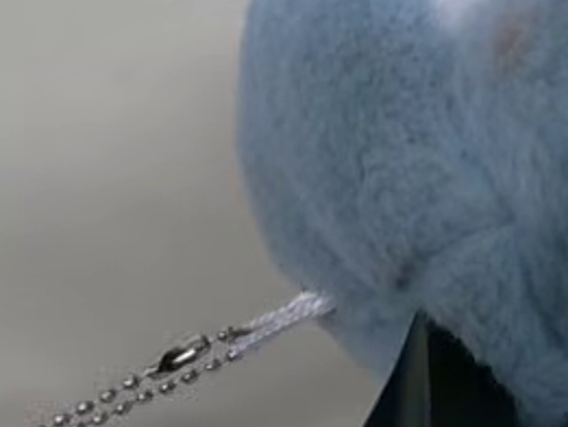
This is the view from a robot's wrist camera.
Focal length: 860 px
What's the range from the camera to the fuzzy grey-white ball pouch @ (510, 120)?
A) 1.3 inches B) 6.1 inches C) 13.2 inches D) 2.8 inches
D) 2.8 inches

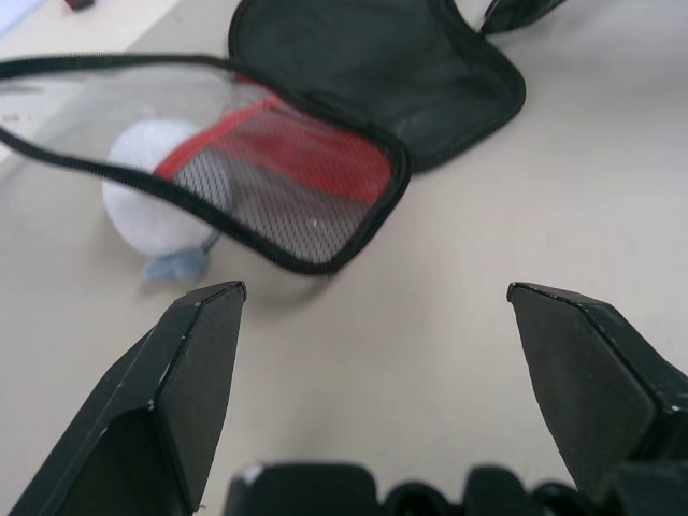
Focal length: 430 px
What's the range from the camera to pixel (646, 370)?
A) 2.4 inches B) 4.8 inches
A) 2.4 inches

